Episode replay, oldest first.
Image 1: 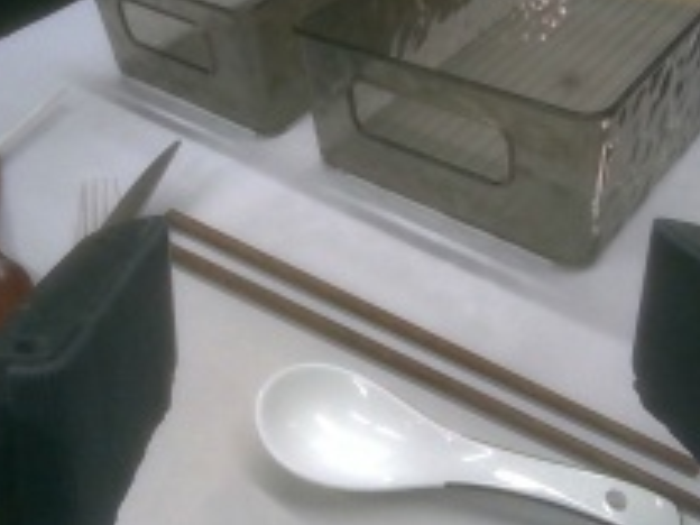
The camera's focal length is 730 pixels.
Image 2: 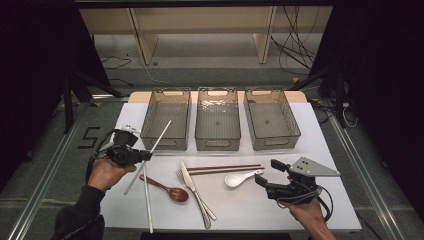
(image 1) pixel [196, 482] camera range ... 0.256 metres
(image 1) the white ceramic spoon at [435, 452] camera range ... 0.241 metres
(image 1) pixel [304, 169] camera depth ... 0.375 metres
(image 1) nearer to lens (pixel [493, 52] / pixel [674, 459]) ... pixel [674, 459]
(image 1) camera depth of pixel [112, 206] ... 0.375 metres
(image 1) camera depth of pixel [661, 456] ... 0.241 metres
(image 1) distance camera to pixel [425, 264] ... 0.317 metres
